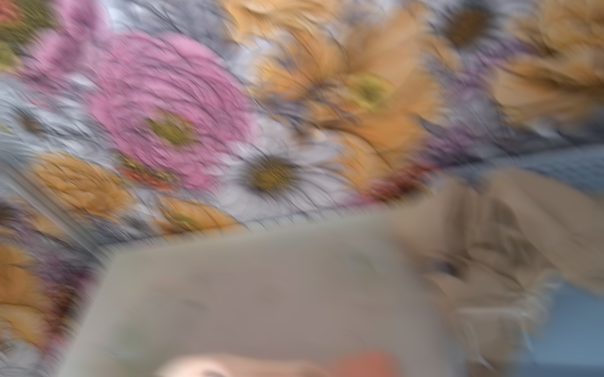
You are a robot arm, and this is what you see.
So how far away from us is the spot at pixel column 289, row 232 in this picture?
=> ~78.0 centimeters
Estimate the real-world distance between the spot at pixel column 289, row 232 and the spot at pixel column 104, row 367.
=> ~51.0 centimeters
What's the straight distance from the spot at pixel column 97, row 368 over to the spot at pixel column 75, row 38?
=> ~65.9 centimeters
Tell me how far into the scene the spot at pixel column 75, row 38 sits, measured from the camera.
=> ~53.1 centimeters
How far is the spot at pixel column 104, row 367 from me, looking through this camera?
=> ~69.7 centimeters
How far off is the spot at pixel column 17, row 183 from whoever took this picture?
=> ~75.7 centimeters
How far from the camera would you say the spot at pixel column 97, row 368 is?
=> ~70.0 centimeters
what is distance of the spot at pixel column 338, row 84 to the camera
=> ~58.0 centimeters
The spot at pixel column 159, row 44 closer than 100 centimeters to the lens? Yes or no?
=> Yes
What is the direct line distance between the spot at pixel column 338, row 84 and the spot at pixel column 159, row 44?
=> ~30.3 centimeters
